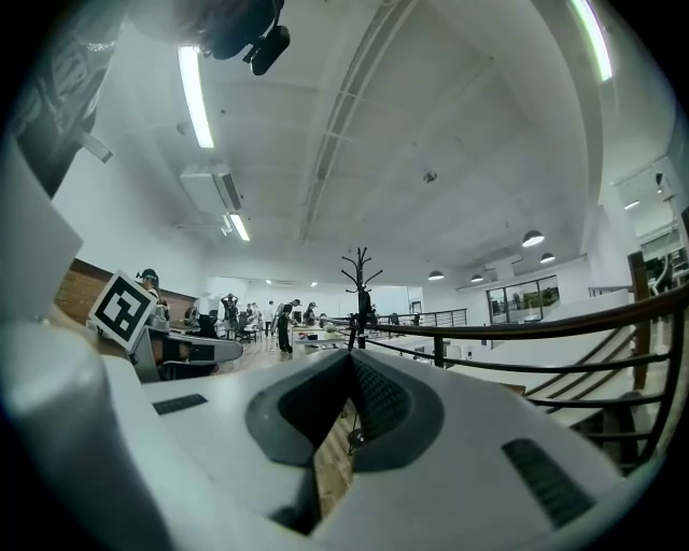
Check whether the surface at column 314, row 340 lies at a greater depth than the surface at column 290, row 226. no
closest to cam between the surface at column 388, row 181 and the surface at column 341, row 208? surface at column 388, row 181
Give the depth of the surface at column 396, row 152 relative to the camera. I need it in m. 2.31
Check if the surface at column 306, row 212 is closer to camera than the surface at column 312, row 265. yes
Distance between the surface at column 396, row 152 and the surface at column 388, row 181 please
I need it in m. 0.69
